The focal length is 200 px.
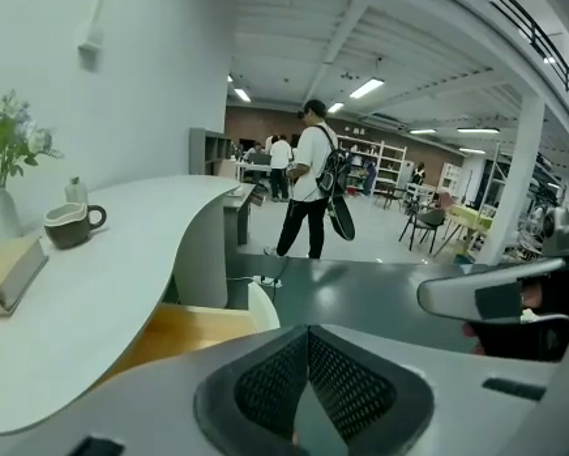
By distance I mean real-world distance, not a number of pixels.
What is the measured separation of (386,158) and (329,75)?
9.561 ft

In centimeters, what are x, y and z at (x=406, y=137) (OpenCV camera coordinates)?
(351.7, -267.2, 479.9)

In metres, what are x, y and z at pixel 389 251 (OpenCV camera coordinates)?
(1.547, 0.349, 2.638)

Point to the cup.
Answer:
(73, 224)

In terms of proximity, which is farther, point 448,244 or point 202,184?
point 448,244

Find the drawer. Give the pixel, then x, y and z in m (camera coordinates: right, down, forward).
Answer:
(189, 327), at (-0.216, 0.221, 0.396)

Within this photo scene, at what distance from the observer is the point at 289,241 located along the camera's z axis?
203.3cm

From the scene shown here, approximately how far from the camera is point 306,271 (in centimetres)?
161.6

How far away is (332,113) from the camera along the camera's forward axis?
4.993 m

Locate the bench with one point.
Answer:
[118,290]

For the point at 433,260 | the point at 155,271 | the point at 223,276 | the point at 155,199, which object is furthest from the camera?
the point at 433,260

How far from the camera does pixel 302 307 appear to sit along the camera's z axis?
48.39 inches

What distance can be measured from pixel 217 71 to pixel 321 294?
2305 millimetres

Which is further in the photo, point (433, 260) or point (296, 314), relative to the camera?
point (433, 260)

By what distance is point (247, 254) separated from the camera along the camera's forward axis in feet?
5.832

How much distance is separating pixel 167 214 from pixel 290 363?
0.528 meters

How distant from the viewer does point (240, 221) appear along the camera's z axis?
2.382 metres

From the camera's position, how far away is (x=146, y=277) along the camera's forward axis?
0.265 metres

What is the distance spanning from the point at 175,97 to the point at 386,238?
335.7cm

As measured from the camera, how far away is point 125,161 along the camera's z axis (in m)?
0.799
